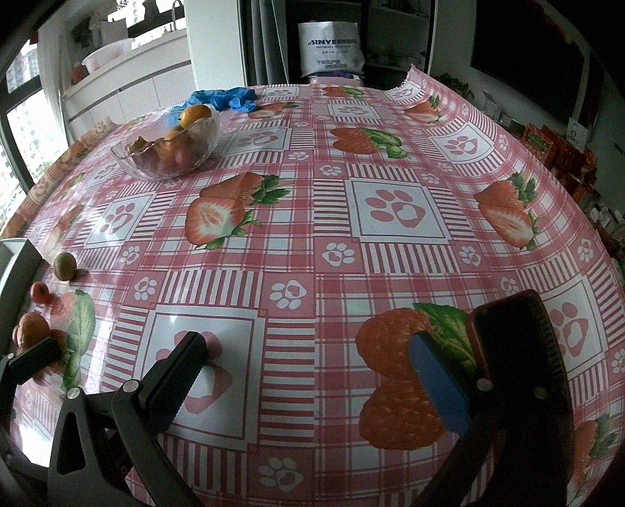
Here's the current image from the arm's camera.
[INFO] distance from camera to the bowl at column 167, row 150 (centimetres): 18.0
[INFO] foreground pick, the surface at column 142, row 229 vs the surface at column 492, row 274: surface at column 492, row 274
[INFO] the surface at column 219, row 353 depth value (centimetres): 11.2
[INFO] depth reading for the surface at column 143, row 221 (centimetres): 17.5
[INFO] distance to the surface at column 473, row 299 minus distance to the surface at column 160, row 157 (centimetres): -5.5
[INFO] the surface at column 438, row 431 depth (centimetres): 8.4
